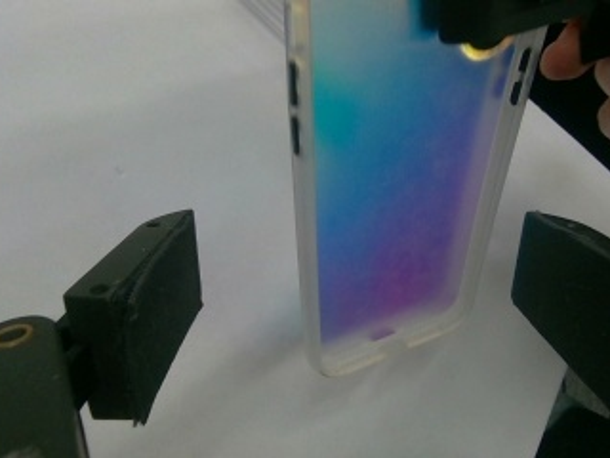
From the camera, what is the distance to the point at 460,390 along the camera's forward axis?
21.6cm

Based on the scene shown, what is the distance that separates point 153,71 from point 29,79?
6.4 centimetres

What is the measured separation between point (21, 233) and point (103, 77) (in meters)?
0.105

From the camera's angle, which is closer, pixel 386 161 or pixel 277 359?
pixel 386 161

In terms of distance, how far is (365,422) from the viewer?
18.8cm

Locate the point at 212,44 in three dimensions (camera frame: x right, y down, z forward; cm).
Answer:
(-6.3, -12.5, 28.3)

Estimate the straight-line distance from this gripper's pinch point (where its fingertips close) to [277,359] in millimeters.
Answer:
99

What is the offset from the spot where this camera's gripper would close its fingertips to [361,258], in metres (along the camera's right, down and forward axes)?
(0.006, 0.008, 0.026)

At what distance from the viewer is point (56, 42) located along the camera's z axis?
233mm

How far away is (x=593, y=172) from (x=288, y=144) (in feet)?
1.077

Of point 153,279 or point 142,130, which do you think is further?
point 142,130

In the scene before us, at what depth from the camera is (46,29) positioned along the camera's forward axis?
23.5 centimetres

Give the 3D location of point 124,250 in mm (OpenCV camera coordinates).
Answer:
(-34, 4, 78)

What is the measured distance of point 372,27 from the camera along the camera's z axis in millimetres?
98

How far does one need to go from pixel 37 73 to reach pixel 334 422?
22.9cm

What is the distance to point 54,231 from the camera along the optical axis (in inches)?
7.06

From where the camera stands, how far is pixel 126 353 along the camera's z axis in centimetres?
6.6

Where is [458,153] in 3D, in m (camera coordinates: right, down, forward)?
(0.049, -0.024, 0.129)

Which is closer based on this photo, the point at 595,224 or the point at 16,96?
the point at 16,96

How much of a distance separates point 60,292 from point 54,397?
0.444 feet

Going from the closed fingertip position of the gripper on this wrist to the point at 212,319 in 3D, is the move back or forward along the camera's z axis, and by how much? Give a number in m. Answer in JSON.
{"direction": "forward", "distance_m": 0.074}

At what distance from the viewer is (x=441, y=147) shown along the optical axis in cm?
12.6

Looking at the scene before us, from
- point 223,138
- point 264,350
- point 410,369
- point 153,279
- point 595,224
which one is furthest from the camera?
point 595,224

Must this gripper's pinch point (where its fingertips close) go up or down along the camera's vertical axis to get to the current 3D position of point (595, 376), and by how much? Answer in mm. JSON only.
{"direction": "down", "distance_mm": 25}

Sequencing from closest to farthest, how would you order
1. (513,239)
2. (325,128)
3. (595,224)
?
1. (325,128)
2. (513,239)
3. (595,224)

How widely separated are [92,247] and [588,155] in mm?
458

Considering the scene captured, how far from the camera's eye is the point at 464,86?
116mm
